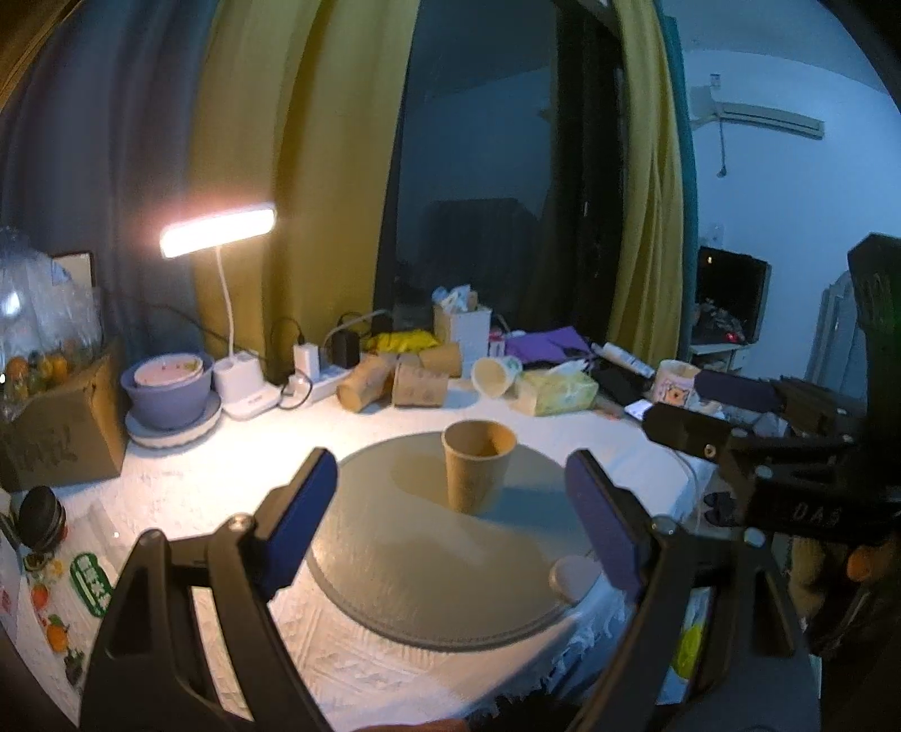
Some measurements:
Is it false that the desk lamp @ x=242, y=387 sits left of the photo's centre?
No
Suppose the brown paper cup @ x=417, y=387 stays put and the desk lamp @ x=242, y=387 is blown toward it. Would the desk lamp @ x=242, y=387 drift to the right in the photo?
Yes
